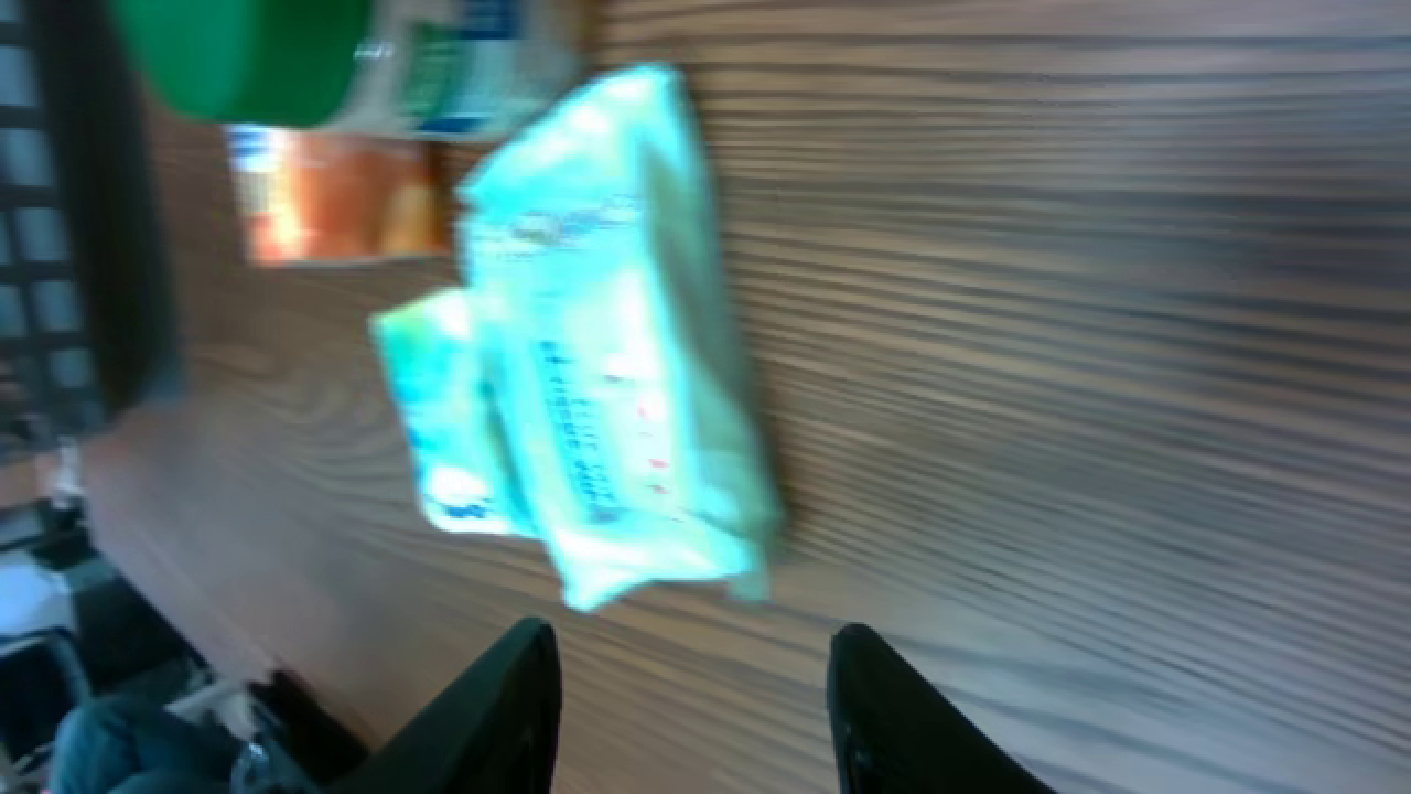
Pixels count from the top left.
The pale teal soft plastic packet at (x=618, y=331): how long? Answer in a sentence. My estimate is 12.0 centimetres.
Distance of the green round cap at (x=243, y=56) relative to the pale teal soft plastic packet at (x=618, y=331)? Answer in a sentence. The distance is about 8.8 centimetres.
